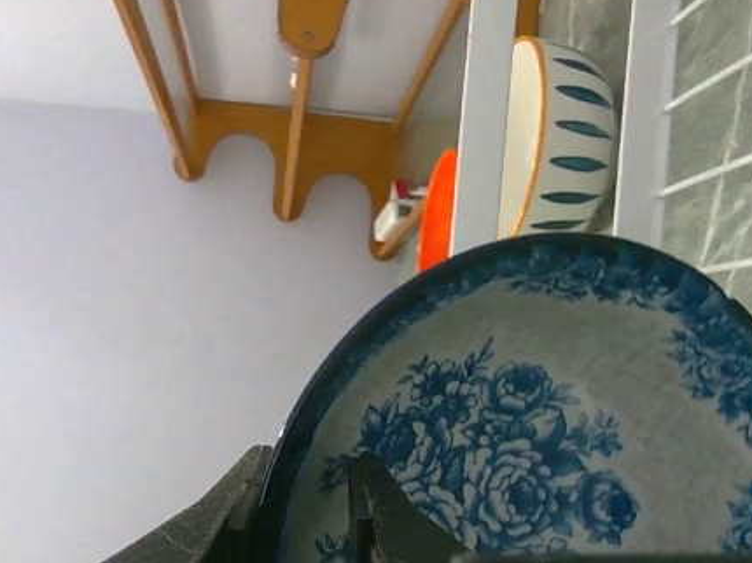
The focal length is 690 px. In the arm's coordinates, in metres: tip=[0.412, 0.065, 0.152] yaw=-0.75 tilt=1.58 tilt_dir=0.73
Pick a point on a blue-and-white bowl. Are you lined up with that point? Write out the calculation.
Blue-and-white bowl: pixel (564, 394)
Where the gripper would land if lowered vertically: (502, 468)
Gap right in the picture ≈ 0.015 m
Gap up in the picture ≈ 0.011 m
Picture right, in the arm's axes = (cos(yaw), sin(yaw)) = (cos(-0.75), sin(-0.75)) = (0.732, -0.682)
Picture up, in the arm's axes = (-sin(yaw), cos(yaw)) = (0.682, 0.732)
Move = gap right × picture right + gap up × picture up = 0.015 × (0.732, -0.682) + 0.011 × (0.682, 0.732) = (0.018, -0.002) m
Target = tip + move = (0.412, 0.065) + (0.018, -0.002) = (0.430, 0.063) m
Distance to move = √(0.018² + (-0.002)²) = 0.018 m
Lined up (within 0.02 m)? 0.018 < 0.02, so yes
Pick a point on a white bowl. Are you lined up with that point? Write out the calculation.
White bowl: pixel (560, 149)
Where the gripper would land if lowered vertically: (502, 468)
Gap right in the picture ≈ -0.014 m (measured in the arm's xy plane; from this camera angle, the point appears right of the landing spot)
Gap up in the picture ≈ 0.193 m
Picture right, in the arm's axes = (cos(yaw), sin(yaw)) = (cos(-0.75), sin(-0.75)) = (0.732, -0.682)
Picture up, in the arm's axes = (-sin(yaw), cos(yaw)) = (0.682, 0.732)
Move = gap right × picture right + gap up × picture up = -0.014 × (0.732, -0.682) + 0.193 × (0.682, 0.732) = (0.121, 0.151) m
Target = tip + move = (0.412, 0.065) + (0.121, 0.151) = (0.533, 0.216) m
Distance to move = √(0.121² + 0.151²) = 0.193 m
Lined up (within 0.02 m)? 0.193 ≥ 0.02, so no
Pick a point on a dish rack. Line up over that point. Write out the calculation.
Dish rack: pixel (661, 9)
Where the gripper would land if lowered vertically: (502, 468)
Gap right in the picture ≈ 0.061 m
Gap up in the picture ≈ 0.135 m
Picture right, in the arm's axes = (cos(yaw), sin(yaw)) = (cos(-0.75), sin(-0.75)) = (0.732, -0.682)
Picture up, in the arm's axes = (-sin(yaw), cos(yaw)) = (0.682, 0.732)
Move = gap right × picture right + gap up × picture up = 0.061 × (0.732, -0.682) + 0.135 × (0.682, 0.732) = (0.137, 0.057) m
Target = tip + move = (0.412, 0.065) + (0.137, 0.057) = (0.549, 0.122) m
Distance to move = √(0.137² + 0.057²) = 0.148 m
Lined up already (within 0.02 m)? 0.148 ≥ 0.02, so no
